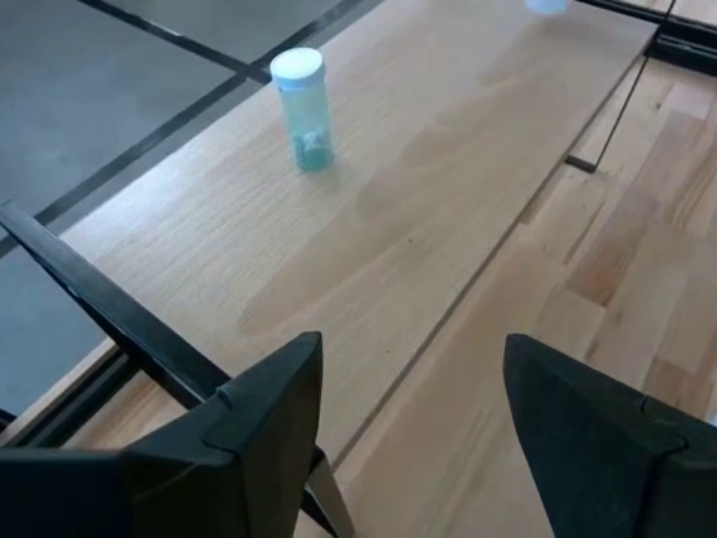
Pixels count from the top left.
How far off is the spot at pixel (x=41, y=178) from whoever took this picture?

179.8 cm

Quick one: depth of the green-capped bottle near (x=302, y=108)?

25.3 cm

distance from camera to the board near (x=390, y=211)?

26.2 cm

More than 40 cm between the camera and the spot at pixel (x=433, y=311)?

Nope

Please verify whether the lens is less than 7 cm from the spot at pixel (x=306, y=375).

Nope

